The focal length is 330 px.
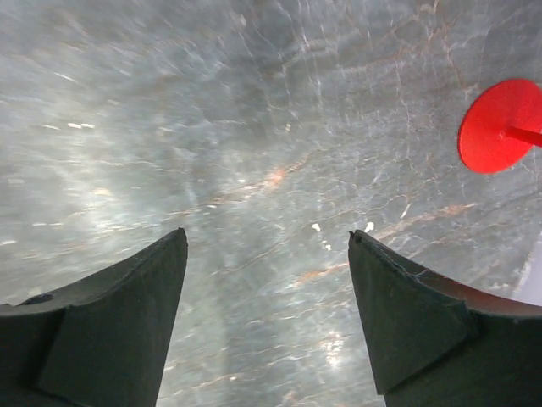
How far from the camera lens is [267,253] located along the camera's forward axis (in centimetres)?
27.1

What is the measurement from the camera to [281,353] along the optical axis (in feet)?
1.073

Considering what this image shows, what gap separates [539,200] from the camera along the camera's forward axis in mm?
302

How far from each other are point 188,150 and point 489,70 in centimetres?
22.3

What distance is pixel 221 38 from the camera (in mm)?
197

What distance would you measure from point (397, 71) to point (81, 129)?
0.691ft

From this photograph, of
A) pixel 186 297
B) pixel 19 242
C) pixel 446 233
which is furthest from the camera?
pixel 446 233

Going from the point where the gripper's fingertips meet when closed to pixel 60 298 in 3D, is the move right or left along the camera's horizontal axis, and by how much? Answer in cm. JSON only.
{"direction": "left", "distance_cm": 4.7}

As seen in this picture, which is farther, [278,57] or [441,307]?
[278,57]

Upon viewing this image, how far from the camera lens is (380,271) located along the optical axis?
0.108 metres

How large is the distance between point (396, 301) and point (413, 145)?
7.43 inches

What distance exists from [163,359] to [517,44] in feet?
0.970

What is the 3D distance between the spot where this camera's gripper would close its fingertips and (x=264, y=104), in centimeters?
10.8

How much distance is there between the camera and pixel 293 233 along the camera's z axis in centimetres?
26.7

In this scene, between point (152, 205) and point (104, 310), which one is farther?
point (152, 205)

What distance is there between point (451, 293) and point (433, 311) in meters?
0.010

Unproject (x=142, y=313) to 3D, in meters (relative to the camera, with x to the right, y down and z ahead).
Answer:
(-0.038, 0.032, 0.097)

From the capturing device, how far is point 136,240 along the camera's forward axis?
24.4 cm

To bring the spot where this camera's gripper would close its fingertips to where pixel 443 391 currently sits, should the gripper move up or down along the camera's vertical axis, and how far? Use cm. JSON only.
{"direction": "down", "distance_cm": 2.6}

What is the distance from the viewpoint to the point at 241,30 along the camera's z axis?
197mm

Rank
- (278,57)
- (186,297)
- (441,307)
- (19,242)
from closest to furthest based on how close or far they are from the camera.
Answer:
(441,307)
(278,57)
(19,242)
(186,297)

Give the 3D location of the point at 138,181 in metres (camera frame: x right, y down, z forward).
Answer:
(-0.091, -0.016, 0.225)

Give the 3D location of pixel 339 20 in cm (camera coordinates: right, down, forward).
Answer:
(4.3, -11.4, 20.4)

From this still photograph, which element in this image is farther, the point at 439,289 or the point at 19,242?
the point at 19,242

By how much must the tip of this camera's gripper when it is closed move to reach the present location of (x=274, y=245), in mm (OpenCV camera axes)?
(5, 16, 120)

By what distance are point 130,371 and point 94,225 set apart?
0.171m

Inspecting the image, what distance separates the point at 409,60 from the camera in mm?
223
